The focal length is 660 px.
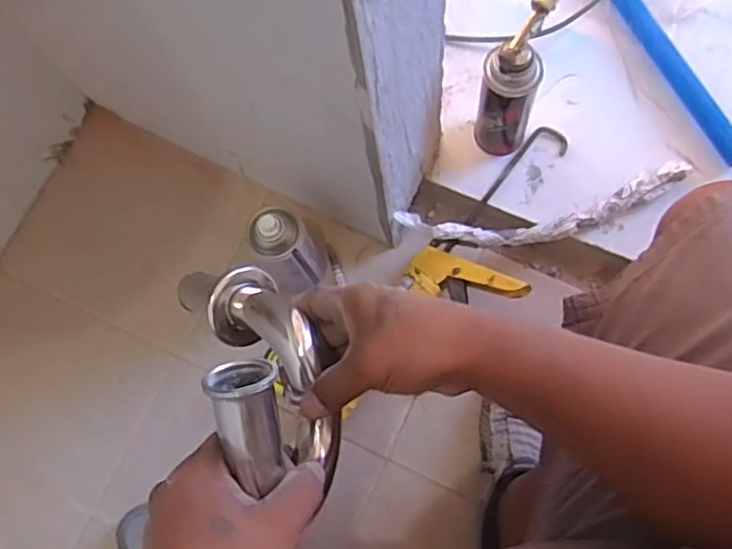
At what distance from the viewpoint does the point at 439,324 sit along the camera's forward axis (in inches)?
15.17

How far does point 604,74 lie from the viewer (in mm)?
885

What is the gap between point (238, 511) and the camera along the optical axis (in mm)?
338

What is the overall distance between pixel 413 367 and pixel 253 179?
57.1 centimetres

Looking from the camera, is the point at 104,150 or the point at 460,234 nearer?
the point at 460,234

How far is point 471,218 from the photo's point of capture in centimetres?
87.4

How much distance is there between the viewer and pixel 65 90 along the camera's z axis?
0.882 m

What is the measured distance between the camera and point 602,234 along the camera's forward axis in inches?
32.60

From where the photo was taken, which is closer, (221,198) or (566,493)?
(566,493)

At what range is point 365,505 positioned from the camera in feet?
2.690

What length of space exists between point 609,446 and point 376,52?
0.312m

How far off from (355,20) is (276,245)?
0.349 m

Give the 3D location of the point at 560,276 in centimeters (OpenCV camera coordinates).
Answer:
(25.8, 0.3, 85.4)

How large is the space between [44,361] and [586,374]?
749 millimetres

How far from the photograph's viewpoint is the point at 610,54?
88.3cm

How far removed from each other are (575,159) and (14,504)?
0.842m

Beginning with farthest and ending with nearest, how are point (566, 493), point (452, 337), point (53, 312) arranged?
point (53, 312) → point (566, 493) → point (452, 337)

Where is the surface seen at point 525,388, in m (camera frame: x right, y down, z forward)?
(0.093, 0.067, 0.377)

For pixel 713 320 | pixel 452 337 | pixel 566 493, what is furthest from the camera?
pixel 566 493

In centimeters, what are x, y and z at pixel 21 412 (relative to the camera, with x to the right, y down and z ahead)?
(-44.0, 17.7, 87.6)

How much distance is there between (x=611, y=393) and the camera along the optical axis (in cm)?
35.7

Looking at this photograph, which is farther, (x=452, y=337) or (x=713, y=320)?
(x=713, y=320)

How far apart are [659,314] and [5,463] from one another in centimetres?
80.9
